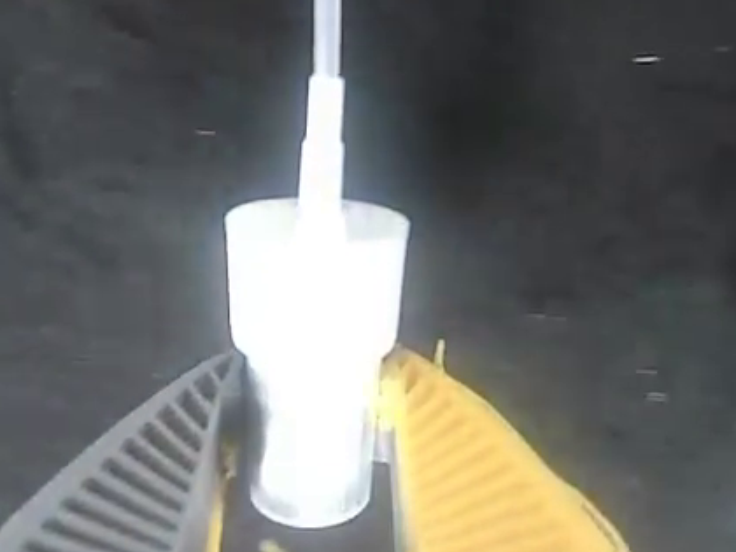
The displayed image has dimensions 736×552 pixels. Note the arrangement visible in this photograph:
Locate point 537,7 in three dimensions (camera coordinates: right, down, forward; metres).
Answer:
(0.029, -0.046, 0.136)

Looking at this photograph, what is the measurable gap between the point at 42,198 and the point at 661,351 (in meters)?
0.13

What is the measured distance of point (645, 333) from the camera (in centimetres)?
15.6

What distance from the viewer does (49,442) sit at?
0.20 m

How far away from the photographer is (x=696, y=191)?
144 mm

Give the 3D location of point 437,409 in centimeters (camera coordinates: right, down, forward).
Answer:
(1.0, 1.9, 11.5)

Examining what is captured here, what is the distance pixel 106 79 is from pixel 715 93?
113 mm

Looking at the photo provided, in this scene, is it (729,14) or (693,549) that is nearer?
(729,14)

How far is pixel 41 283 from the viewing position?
0.588ft

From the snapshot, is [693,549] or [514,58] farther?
[693,549]

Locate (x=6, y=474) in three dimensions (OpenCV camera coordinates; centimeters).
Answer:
(-9.3, 5.1, 20.6)

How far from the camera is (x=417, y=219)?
0.16m

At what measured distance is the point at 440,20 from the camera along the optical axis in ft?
0.46

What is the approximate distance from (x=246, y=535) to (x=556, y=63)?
0.13 meters

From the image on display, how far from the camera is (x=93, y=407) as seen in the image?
0.626ft

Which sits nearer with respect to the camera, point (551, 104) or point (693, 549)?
point (551, 104)

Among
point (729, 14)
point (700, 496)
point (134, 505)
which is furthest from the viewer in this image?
point (700, 496)

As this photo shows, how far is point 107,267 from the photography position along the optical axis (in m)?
0.17

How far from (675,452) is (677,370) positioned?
0.02 m

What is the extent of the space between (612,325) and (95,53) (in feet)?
0.37

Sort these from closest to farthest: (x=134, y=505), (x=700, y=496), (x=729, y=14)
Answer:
(x=134, y=505)
(x=729, y=14)
(x=700, y=496)

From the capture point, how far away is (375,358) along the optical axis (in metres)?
0.12
